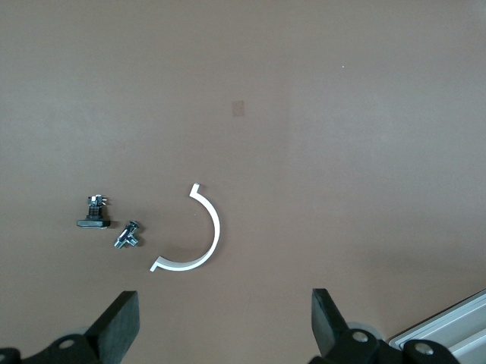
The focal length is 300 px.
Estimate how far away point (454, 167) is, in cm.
57.3
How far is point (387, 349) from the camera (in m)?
0.104
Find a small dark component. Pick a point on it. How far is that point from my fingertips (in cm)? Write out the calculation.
Where the fingertips would meet: pixel (226, 296), depth ≈ 16.4 cm
Small dark component: pixel (95, 221), depth ≈ 56.6 cm
Forward = object depth - fingertip depth = 56.6 - 16.4 = 40.2 cm
Right of the fingertips ≈ -28.0 cm
Down from the fingertips ≈ 0.9 cm
Total distance = √(forward² + right² + down²) = √(40.2² + (-28.0)² + 0.9²) = 49.0 cm
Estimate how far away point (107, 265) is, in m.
0.594
